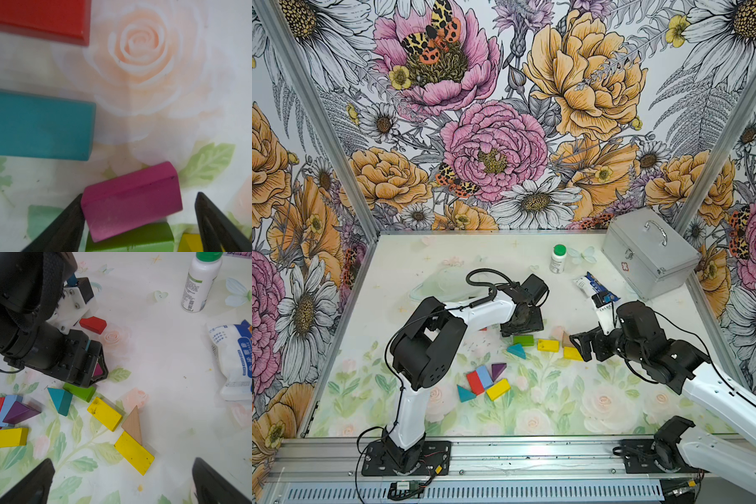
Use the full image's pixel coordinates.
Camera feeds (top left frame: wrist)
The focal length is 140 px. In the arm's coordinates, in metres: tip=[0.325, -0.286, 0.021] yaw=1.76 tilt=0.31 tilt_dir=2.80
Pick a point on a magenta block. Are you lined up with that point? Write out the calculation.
Magenta block: pixel (130, 203)
Where the gripper would land: (143, 202)
Offset right in the picture ≈ -0.008 m
Offset up in the picture ≈ 0.004 m
Picture right, in the arm's axes = (cos(yaw), sin(yaw)) = (cos(1.76), sin(1.76)) = (-0.188, 0.982)
Picture up, in the arm's axes = (-sin(yaw), cos(yaw)) = (-0.982, -0.188)
Move = offset right × picture right + offset up × picture up = -0.008 × (-0.188, 0.982) + 0.004 × (-0.982, -0.188) = (-0.002, -0.009) m
Goal = tip + move = (0.325, -0.286) + (-0.002, -0.009) = (0.323, -0.295) m
Length of the move = √((-0.002)² + (-0.009)²) = 0.009 m
Lined up (within 0.02 m)? 0.009 < 0.02, so yes
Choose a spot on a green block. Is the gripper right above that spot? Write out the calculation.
Green block: pixel (130, 238)
Where the gripper would land: (143, 202)
Offset right in the picture ≈ -0.009 m
Offset up in the picture ≈ -0.026 m
Picture right, in the arm's axes = (cos(yaw), sin(yaw)) = (cos(1.76), sin(1.76)) = (-0.188, 0.982)
Picture up, in the arm's axes = (-sin(yaw), cos(yaw)) = (-0.982, -0.188)
Move = offset right × picture right + offset up × picture up = -0.009 × (-0.188, 0.982) + (-0.026) × (-0.982, -0.188) = (0.027, -0.004) m
Goal = tip + move = (0.325, -0.286) + (0.027, -0.004) = (0.352, -0.290) m
Length of the move = √(0.027² + (-0.004)²) = 0.027 m
Lined up (within 0.02 m)? 0.027 ≥ 0.02, so no
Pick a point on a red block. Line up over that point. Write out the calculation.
Red block: pixel (32, 19)
Where the gripper would land: (143, 202)
Offset right in the picture ≈ -0.051 m
Offset up in the picture ≈ 0.098 m
Picture right, in the arm's axes = (cos(yaw), sin(yaw)) = (cos(1.76), sin(1.76)) = (-0.188, 0.982)
Picture up, in the arm's axes = (-sin(yaw), cos(yaw)) = (-0.982, -0.188)
Move = offset right × picture right + offset up × picture up = -0.051 × (-0.188, 0.982) + 0.098 × (-0.982, -0.188) = (-0.087, -0.069) m
Goal = tip + move = (0.325, -0.286) + (-0.087, -0.069) = (0.238, -0.355) m
Length of the move = √((-0.087)² + (-0.069)²) = 0.111 m
Already lined up (within 0.02 m)? 0.111 ≥ 0.02, so no
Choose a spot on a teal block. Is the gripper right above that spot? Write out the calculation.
Teal block: pixel (22, 123)
Where the gripper would land: (143, 202)
Offset right in the picture ≈ -0.062 m
Offset up in the picture ≈ 0.054 m
Picture right, in the arm's axes = (cos(yaw), sin(yaw)) = (cos(1.76), sin(1.76)) = (-0.188, 0.982)
Picture up, in the arm's axes = (-sin(yaw), cos(yaw)) = (-0.982, -0.188)
Move = offset right × picture right + offset up × picture up = -0.062 × (-0.188, 0.982) + 0.054 × (-0.982, -0.188) = (-0.041, -0.071) m
Goal = tip + move = (0.325, -0.286) + (-0.041, -0.071) = (0.284, -0.357) m
Length of the move = √((-0.041)² + (-0.071)²) = 0.082 m
Lined up (within 0.02 m)? 0.082 ≥ 0.02, so no
